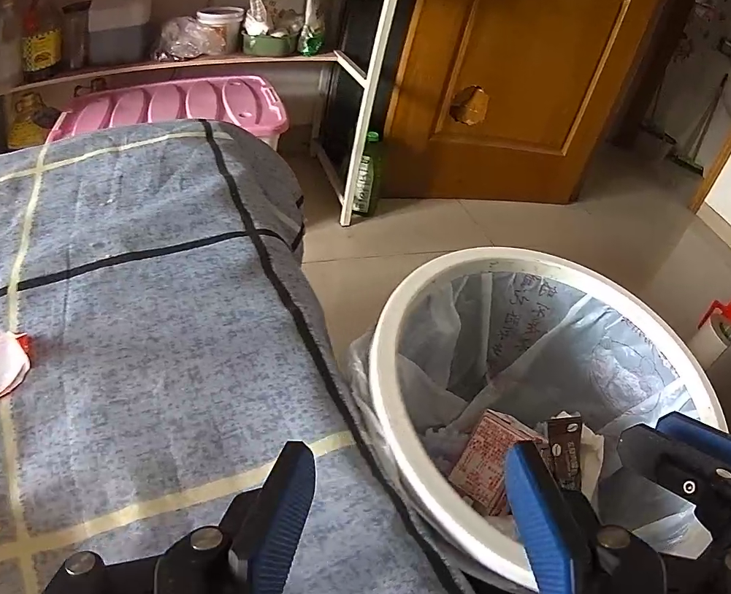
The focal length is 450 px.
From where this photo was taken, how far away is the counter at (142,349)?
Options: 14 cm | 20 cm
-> 20 cm
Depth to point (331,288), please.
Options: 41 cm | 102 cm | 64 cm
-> 102 cm
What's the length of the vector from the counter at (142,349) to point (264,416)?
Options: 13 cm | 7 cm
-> 7 cm
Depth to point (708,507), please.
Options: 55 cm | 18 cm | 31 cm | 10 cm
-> 10 cm
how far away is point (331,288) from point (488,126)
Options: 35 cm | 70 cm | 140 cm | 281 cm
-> 70 cm
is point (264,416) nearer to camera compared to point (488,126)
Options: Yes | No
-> Yes
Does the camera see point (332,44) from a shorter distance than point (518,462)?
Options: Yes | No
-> No
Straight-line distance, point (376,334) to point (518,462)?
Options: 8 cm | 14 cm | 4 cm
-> 14 cm
